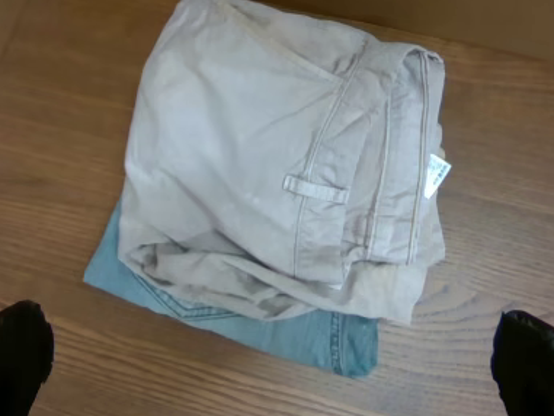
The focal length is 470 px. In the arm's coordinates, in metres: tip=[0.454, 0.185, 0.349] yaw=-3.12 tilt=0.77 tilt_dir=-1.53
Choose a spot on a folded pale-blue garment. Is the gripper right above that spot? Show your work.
Folded pale-blue garment: at (240, 320)
Going straight down, the gripper lands at: (275, 319)
Gap right in the picture ~ -0.029 m
Gap up in the picture ~ -0.002 m
Picture right, in the arm's axes = (cos(yaw), sin(yaw)) = (cos(-3.12), sin(-3.12)) = (-1.000, -0.022)
Picture up, in the arm's axes = (-sin(yaw), cos(yaw)) = (0.022, -1.000)
Move = gap right * picture right + gap up * picture up = -0.029 * (-1.000, -0.022) + (-0.002) * (0.022, -1.000) = (0.029, 0.003) m
Target = tip + move = (0.454, 0.185) + (0.029, 0.003) = (0.483, 0.188) m
Distance to move = sqrt(0.029**2 + 0.003**2) = 0.029 m
Lined up (within 0.02 m)? 0.029 >= 0.02, so no
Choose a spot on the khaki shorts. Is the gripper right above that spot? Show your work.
Khaki shorts: at (271, 160)
Going straight down, the gripper lands at: (275, 319)
Gap right in the picture ~ -0.004 m
Gap up in the picture ~ 0.127 m
Picture right, in the arm's axes = (cos(yaw), sin(yaw)) = (cos(-3.12), sin(-3.12)) = (-1.000, -0.022)
Picture up, in the arm's axes = (-sin(yaw), cos(yaw)) = (0.022, -1.000)
Move = gap right * picture right + gap up * picture up = -0.004 * (-1.000, -0.022) + 0.127 * (0.022, -1.000) = (0.007, -0.127) m
Target = tip + move = (0.454, 0.185) + (0.007, -0.127) = (0.461, 0.058) m
Distance to move = sqrt(0.007**2 + (-0.127)**2) = 0.127 m
Lined up (within 0.02 m)? 0.127 >= 0.02, so no
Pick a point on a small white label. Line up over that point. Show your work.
Small white label: at (438, 175)
Going straight down, the gripper lands at: (275, 319)
Gap right in the picture ~ 0.144 m
Gap up in the picture ~ 0.123 m
Picture right, in the arm's axes = (cos(yaw), sin(yaw)) = (cos(-3.12), sin(-3.12)) = (-1.000, -0.022)
Picture up, in the arm's axes = (-sin(yaw), cos(yaw)) = (0.022, -1.000)
Move = gap right * picture right + gap up * picture up = 0.144 * (-1.000, -0.022) + 0.123 * (0.022, -1.000) = (-0.141, -0.126) m
Target = tip + move = (0.454, 0.185) + (-0.141, -0.126) = (0.313, 0.059) m
Distance to move = sqrt((-0.141)**2 + (-0.126)**2) = 0.189 m
Already lined up (within 0.02 m)? 0.189 >= 0.02, so no
